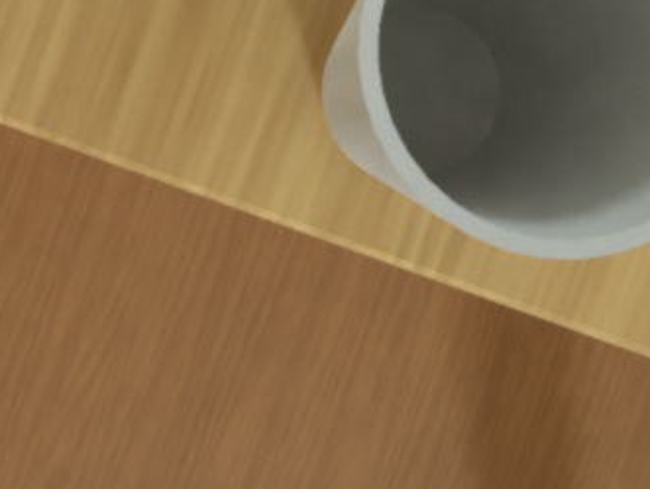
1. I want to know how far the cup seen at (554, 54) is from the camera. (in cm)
Around 27.4 centimeters.
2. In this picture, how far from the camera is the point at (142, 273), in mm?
Depth: 1236 millimeters.
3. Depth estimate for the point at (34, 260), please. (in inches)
It's 48.0 inches away.
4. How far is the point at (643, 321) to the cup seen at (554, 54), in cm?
Roughly 8.0 centimeters.
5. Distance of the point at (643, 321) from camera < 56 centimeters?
yes
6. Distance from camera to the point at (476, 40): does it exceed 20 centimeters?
yes
